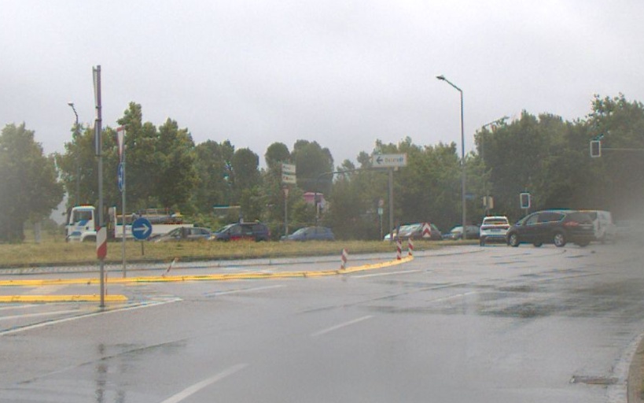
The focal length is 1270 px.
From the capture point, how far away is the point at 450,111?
4562cm

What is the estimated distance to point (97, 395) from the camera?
2044cm

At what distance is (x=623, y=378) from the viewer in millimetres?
12148

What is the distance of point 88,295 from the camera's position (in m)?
21.6

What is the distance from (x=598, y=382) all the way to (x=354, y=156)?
3375 cm

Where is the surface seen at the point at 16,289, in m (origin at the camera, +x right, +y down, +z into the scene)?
(-6.03, 1.65, 24.99)

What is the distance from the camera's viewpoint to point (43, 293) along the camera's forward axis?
23.7 meters

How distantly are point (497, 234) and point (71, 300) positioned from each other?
49188 mm

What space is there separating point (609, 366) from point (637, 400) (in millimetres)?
2453

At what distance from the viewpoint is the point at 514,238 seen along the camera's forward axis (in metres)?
60.8

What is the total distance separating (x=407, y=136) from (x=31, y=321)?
94.2 feet

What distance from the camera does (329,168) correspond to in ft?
149

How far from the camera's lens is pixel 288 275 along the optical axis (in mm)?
28606

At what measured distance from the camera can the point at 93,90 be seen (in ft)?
67.4

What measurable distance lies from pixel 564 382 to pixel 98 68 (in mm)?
11086

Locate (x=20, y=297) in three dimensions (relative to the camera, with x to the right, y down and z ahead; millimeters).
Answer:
(-5117, 1536, 21472)

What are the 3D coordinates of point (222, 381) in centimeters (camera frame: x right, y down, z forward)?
(-92, 158, 1168)

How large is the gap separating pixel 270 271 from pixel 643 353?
18302 millimetres
